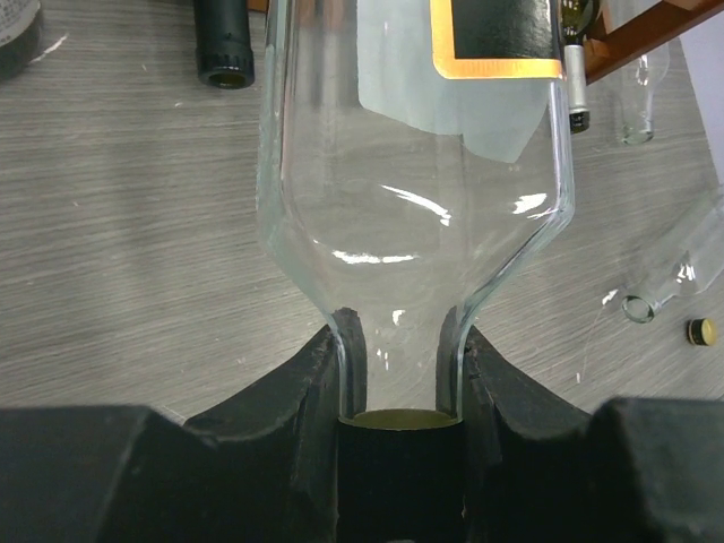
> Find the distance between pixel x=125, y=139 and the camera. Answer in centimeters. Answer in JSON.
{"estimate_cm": 27.1}
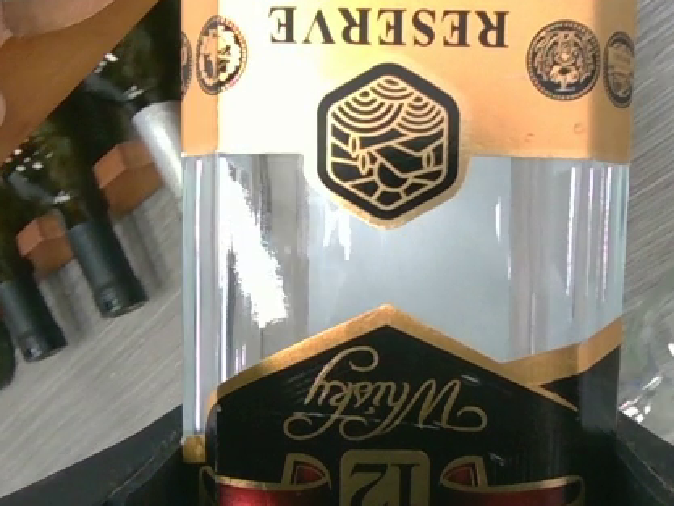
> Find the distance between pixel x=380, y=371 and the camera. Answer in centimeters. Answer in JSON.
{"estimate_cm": 8.8}
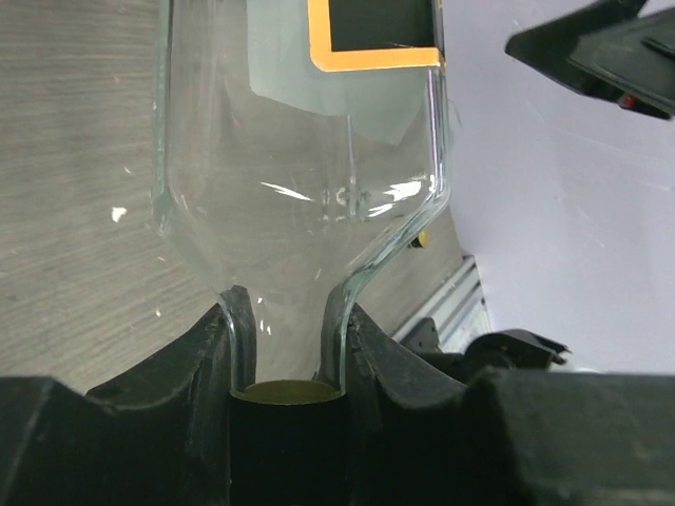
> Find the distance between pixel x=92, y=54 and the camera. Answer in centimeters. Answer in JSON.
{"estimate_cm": 25.1}
